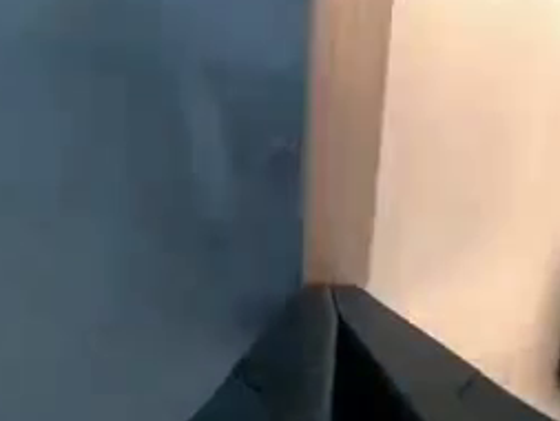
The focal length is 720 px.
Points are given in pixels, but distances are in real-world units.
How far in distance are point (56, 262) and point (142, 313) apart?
0.015m

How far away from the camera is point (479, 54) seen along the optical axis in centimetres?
10.2

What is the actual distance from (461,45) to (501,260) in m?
0.035

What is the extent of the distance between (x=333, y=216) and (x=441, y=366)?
0.112 ft

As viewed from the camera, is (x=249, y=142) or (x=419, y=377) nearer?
(x=419, y=377)

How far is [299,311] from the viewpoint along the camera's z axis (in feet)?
0.311

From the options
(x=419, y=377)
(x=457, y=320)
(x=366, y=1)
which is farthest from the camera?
(x=457, y=320)

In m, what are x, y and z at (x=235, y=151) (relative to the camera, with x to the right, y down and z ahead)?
(-0.006, -0.008, 0.103)

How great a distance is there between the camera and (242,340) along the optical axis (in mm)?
112

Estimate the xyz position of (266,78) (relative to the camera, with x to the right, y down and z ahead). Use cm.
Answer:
(-0.2, -1.8, 10.0)

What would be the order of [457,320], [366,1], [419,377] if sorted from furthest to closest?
[457,320] → [366,1] → [419,377]

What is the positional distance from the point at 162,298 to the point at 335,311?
0.093 feet

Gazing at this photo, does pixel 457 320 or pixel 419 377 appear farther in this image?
pixel 457 320

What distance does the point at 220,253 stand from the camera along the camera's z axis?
10.8cm

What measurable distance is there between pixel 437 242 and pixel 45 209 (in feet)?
0.195

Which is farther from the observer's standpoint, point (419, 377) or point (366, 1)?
point (366, 1)

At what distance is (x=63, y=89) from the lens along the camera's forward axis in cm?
10.0

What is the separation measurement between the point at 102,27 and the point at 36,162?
0.022m

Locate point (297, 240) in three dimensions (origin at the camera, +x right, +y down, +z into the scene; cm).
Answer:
(0.3, 0.4, 10.8)

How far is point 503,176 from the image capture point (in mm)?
109

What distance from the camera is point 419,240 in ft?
0.363

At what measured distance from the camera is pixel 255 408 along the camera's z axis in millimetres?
68

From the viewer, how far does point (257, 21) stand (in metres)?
0.098
